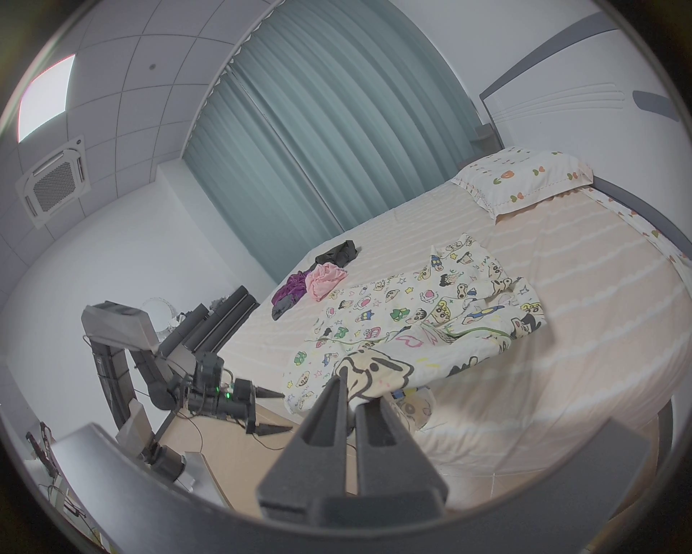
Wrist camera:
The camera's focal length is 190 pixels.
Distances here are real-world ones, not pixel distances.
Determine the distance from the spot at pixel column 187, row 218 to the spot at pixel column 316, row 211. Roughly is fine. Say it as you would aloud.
one hundred ninety-nine centimetres
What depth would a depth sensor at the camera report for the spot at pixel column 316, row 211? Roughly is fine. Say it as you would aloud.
two hundred centimetres
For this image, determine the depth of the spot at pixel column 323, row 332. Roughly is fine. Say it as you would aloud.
fifty-six centimetres
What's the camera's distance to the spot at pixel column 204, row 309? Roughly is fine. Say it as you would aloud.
two hundred eleven centimetres
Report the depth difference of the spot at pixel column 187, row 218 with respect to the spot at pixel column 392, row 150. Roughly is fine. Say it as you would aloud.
seventy-five centimetres
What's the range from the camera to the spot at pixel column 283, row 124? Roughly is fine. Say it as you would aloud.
one hundred fifty-one centimetres
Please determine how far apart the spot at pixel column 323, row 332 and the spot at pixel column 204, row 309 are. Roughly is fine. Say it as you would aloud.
two hundred forty centimetres
